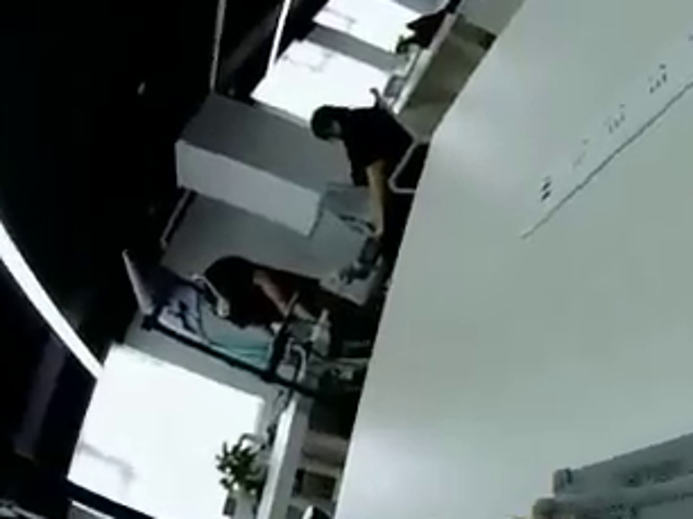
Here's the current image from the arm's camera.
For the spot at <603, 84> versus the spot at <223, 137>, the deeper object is the spot at <223, 137>.
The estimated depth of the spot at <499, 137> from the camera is 0.54 m.
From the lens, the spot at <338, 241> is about 4.04 m away.
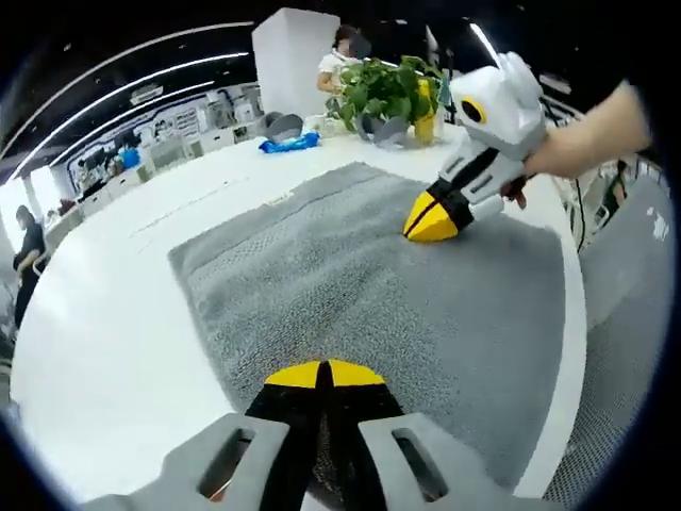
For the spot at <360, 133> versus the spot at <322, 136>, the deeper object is the spot at <322, 136>.
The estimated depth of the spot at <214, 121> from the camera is 2.49 m.
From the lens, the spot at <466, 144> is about 0.18 m away.
